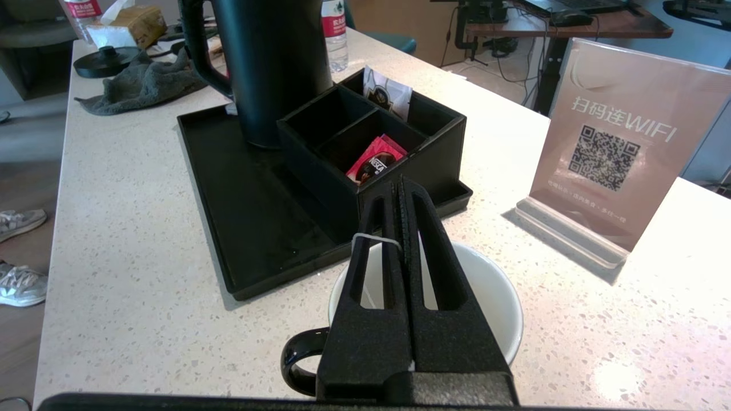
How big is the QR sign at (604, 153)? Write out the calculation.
Real size ~ 4.1 cm
Endpoints: (594, 182), (612, 135)
Size in the image = sqrt((612 - 594)**2 + (182 - 135)**2) = 50 px
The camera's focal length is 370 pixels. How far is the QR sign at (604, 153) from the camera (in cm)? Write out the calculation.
Distance = focal length * real size / size in the image = 370 * 4.1 / 50 = 30.3 cm
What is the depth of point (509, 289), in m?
0.17
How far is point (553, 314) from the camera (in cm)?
27.1
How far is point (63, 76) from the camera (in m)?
3.40
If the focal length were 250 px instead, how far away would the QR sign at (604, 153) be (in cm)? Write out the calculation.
Distance = focal length * real size / size in the image = 250 * 4.1 / 50 = 20.5 cm
